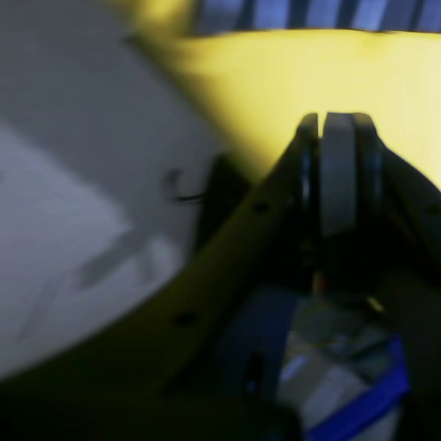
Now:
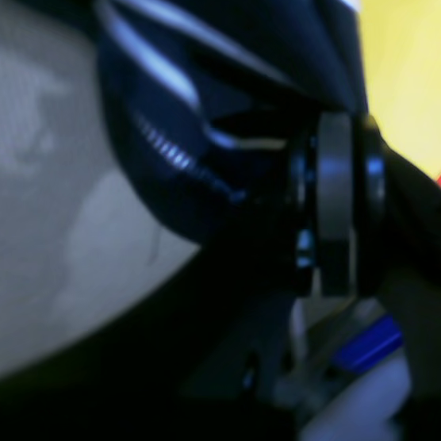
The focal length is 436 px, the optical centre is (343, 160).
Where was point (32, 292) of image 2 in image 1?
hidden
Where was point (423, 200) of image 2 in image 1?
on the gripper
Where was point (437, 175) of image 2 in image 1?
hidden
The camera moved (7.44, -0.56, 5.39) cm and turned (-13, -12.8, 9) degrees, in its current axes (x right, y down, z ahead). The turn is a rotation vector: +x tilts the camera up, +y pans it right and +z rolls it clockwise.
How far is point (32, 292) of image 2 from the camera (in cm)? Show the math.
In image 1: hidden, so can't triangulate
Depth by eye ≈ 15.8 cm
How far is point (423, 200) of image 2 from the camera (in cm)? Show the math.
In image 1: it moves with the camera, so can't triangulate
Depth by eye ≈ 8.7 cm
